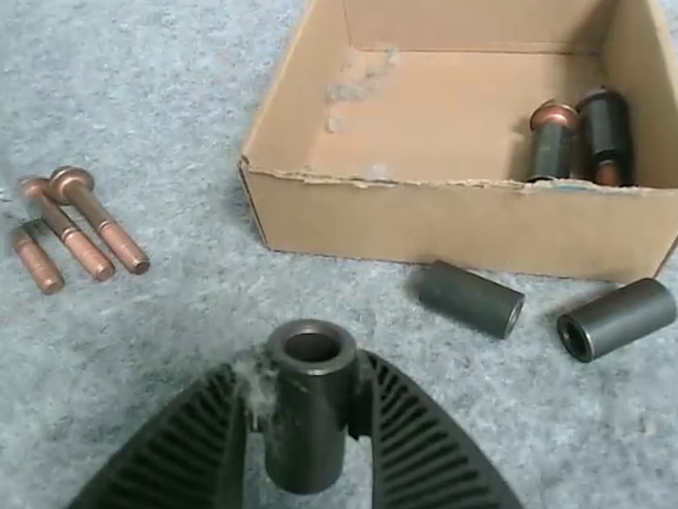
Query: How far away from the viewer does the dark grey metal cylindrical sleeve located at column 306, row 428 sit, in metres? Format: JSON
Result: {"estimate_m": 0.114}
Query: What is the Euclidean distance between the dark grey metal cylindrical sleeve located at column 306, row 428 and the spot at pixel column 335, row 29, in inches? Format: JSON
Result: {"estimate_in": 9.3}
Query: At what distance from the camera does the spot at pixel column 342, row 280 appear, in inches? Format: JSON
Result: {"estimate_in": 8.8}
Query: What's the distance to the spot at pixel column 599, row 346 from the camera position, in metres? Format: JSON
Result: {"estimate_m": 0.180}
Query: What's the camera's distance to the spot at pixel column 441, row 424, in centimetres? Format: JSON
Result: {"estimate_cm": 9.9}
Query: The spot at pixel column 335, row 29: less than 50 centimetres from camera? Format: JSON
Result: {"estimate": true}
